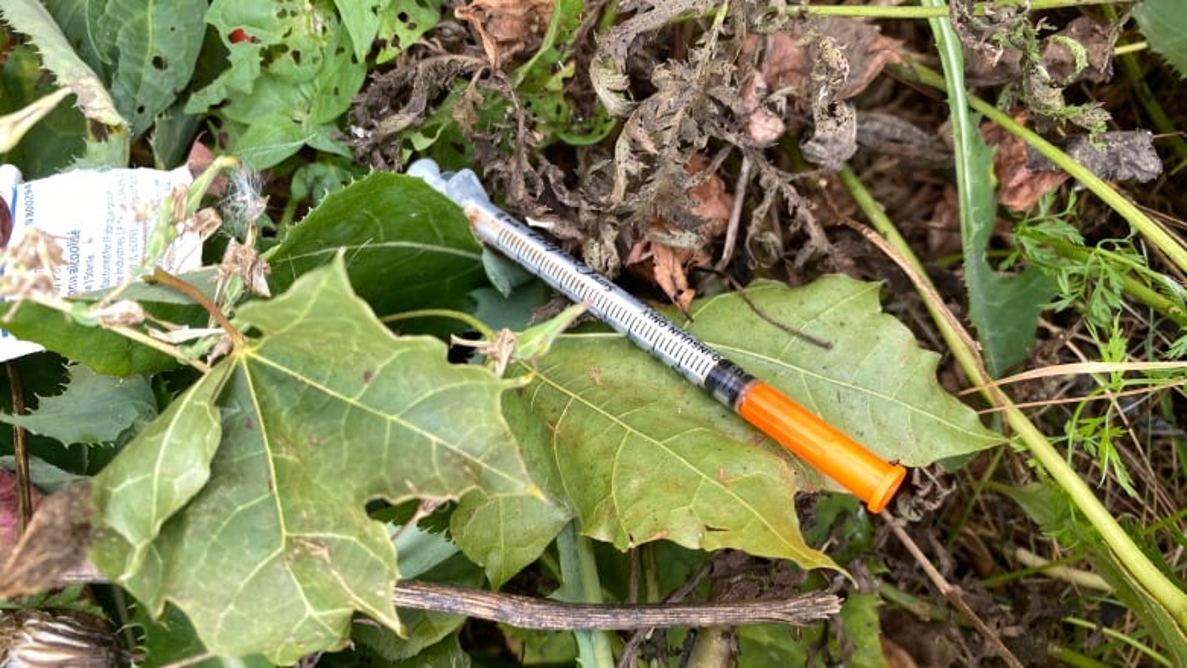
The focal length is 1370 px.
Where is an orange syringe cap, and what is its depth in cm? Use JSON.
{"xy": [821, 445], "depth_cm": 27.8}
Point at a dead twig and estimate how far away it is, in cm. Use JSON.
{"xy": [611, 613], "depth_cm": 27.8}
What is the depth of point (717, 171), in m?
0.318
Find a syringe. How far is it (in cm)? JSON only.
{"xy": [673, 343], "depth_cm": 29.4}
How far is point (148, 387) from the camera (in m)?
0.291
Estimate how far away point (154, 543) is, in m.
0.245
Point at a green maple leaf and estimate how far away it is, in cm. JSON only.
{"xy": [708, 451], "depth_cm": 28.0}
